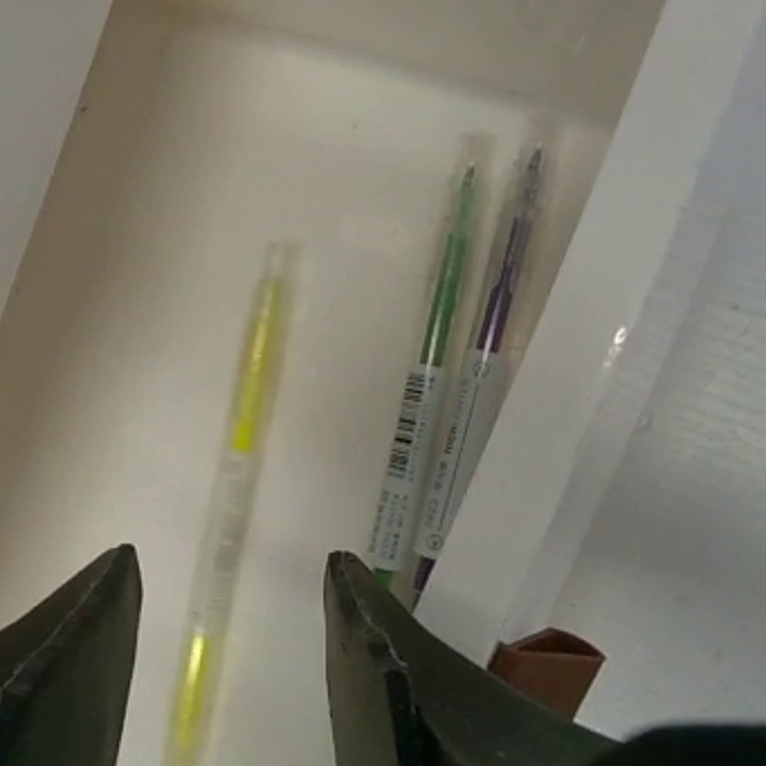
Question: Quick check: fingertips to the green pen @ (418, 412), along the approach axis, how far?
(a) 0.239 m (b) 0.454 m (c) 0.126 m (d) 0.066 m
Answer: d

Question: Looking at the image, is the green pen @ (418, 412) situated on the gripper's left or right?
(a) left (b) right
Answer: b

